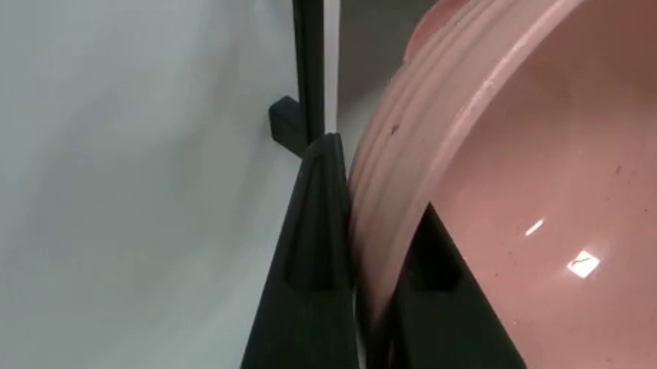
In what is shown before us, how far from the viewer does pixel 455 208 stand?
158mm

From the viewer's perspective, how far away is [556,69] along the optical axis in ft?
0.477

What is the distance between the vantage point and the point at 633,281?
16.8 centimetres

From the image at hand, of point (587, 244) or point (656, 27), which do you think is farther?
point (587, 244)

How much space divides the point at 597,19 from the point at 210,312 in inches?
8.66

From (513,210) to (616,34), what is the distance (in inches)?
2.51

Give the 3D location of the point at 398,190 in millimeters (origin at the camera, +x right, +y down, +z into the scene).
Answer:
(13, 1, 87)

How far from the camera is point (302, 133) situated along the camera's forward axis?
0.630 feet

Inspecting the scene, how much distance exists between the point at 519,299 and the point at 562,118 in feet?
0.218

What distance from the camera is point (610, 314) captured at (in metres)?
0.168

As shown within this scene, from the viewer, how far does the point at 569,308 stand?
0.559 ft

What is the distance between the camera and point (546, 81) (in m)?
0.148

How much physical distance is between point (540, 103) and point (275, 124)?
4.12 inches

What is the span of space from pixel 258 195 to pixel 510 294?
122mm

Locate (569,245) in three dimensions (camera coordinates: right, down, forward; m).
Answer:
(0.089, 0.023, 0.172)

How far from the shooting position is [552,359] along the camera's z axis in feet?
0.536

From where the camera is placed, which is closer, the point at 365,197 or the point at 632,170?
the point at 365,197

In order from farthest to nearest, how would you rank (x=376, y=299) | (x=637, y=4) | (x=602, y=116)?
(x=602, y=116), (x=637, y=4), (x=376, y=299)

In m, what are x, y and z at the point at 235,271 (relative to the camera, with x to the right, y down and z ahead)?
(-0.050, 0.046, 0.248)

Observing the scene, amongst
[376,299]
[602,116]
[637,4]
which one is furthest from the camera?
[602,116]

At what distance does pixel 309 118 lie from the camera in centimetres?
18.6

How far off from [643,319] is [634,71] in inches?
3.41

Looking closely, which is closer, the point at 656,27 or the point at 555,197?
the point at 656,27
